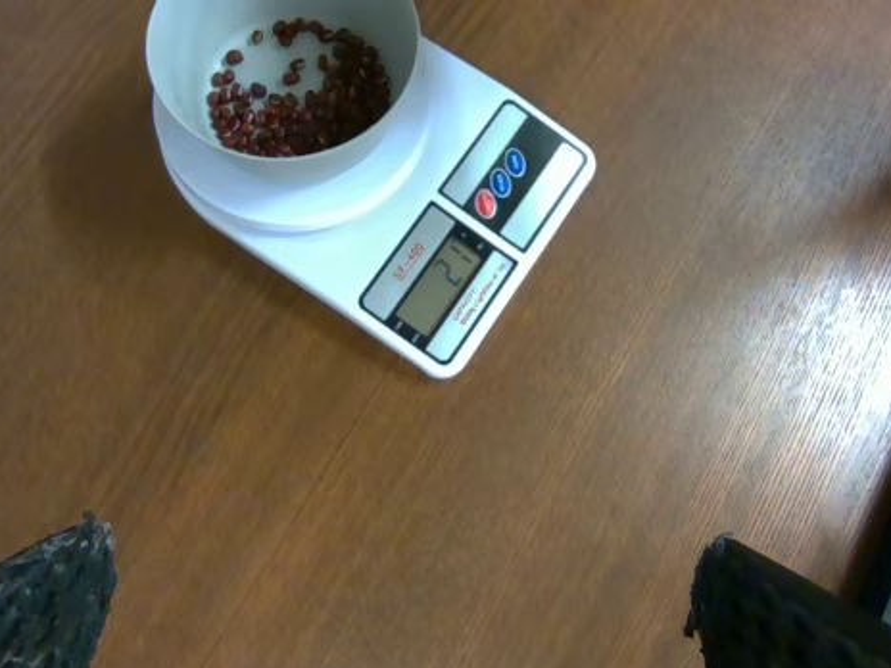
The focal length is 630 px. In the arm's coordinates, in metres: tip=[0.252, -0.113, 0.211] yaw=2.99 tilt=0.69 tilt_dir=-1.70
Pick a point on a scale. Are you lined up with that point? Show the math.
Scale: pixel (409, 240)
Spot straight below the gripper: (418, 516)
Gap right in the picture: about -0.007 m
Gap up in the picture: about 0.137 m
Picture right, in the arm's axes = (cos(yaw), sin(yaw)) = (cos(2.99), sin(2.99)) = (-0.989, 0.151)
Picture up, in the arm's axes = (-sin(yaw), cos(yaw)) = (-0.151, -0.989)
Move = gap right * picture right + gap up * picture up = -0.007 * (-0.989, 0.151) + 0.137 * (-0.151, -0.989) = (-0.014, -0.137) m
Goal = tip + move = (0.252, -0.113) + (-0.014, -0.137) = (0.238, -0.250) m
Length of the move = sqrt((-0.014)^2 + (-0.137)^2) = 0.138 m
Lined up (within 0.02 m)? 0.138 >= 0.02, so no
